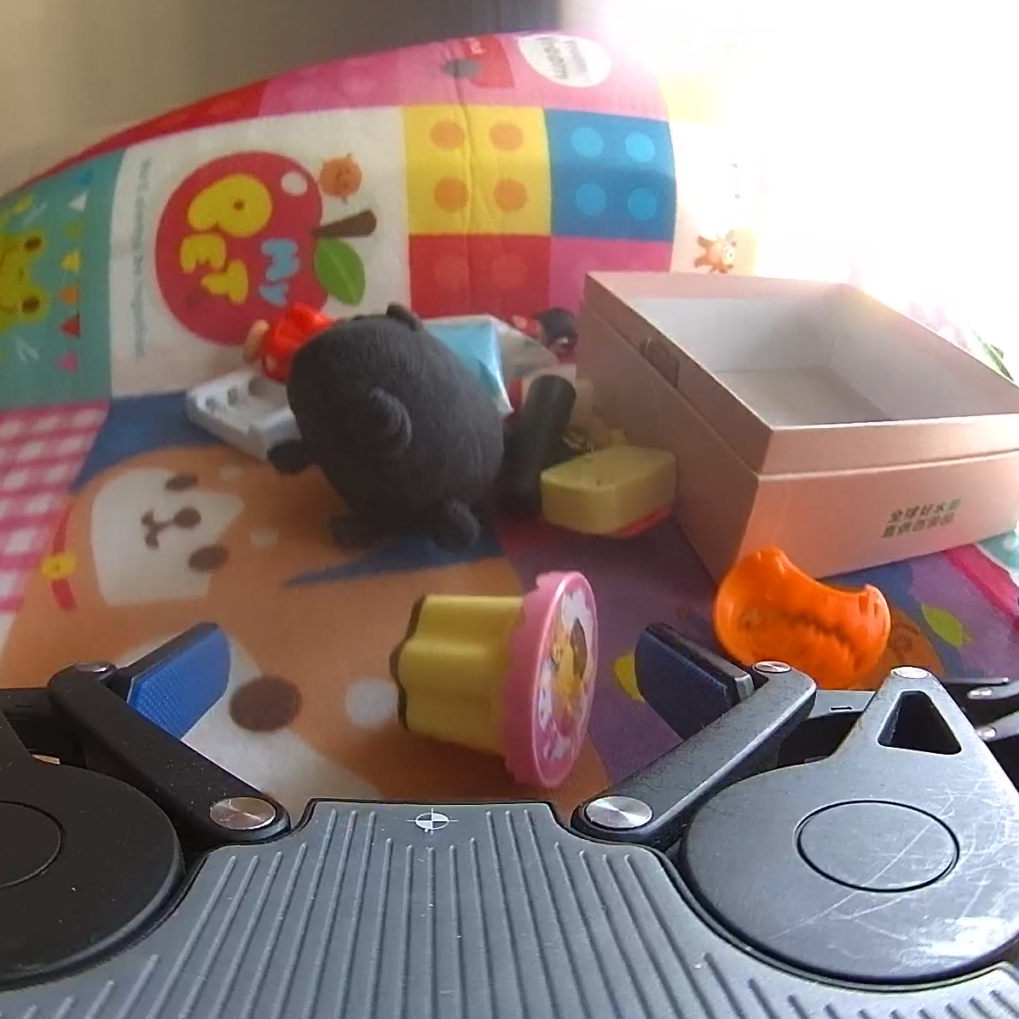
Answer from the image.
Estimate the distance from the camera to the orange half-shell toy. [inches] Answer in a sentence.
It's about 7.1 inches away.

Width of the black plush please. [inches] Answer in a sentence.
It measures about 3.2 inches.

Which one is deeper in the image, the colourful play mat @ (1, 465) or the black plush? Answer in a sentence.
The colourful play mat is more distant.

Now determine: the yellow block or the black cylinder, which is farther from the camera? Answer in a sentence.
The farther one is the black cylinder.

Is the white tray or the pink open box the nearer one? Tell me briefly.
Should be the pink open box.

